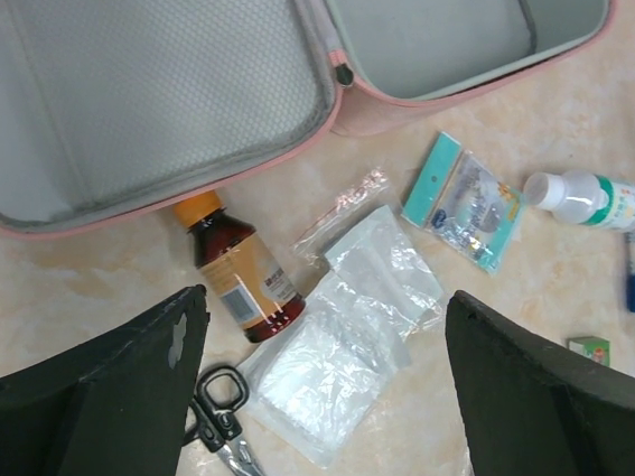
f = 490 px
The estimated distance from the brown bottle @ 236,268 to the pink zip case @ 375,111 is 13 cm.
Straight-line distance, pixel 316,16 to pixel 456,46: 17 cm.
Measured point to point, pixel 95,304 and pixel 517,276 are 33 cm apart.
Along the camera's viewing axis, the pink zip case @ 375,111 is 30 cm out.
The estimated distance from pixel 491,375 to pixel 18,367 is 29 cm.
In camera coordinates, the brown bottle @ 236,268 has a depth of 29 cm.
